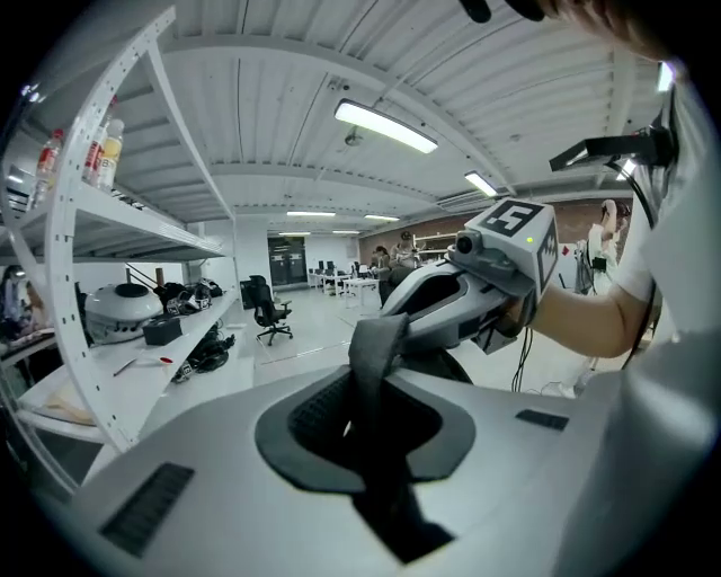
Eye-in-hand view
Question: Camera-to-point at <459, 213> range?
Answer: The depth is 446 centimeters.

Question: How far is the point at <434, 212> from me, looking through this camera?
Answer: 478 centimeters or so.

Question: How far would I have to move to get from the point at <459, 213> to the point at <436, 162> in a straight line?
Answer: Around 256 centimeters, point to point.

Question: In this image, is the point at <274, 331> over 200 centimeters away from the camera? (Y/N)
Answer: Y

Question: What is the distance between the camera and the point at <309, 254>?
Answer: I'd say 509 centimeters.

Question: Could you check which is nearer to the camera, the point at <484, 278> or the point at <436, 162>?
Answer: The point at <484, 278>, it seems.

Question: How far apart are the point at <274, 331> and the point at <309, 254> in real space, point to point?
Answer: Close to 291 centimeters.

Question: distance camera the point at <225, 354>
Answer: 104 centimeters, roughly.

